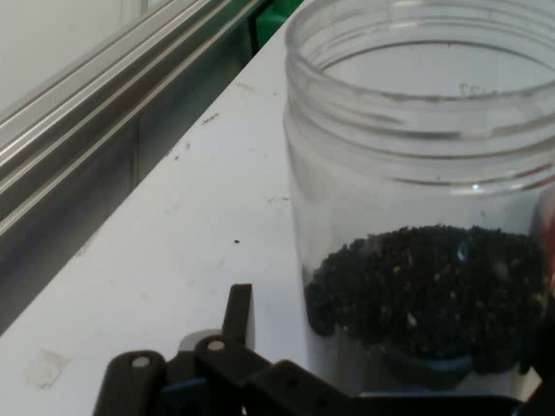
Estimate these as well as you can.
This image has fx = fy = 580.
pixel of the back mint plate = Not in frame
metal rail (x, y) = (80,133)
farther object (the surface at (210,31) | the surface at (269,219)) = The surface at (210,31)
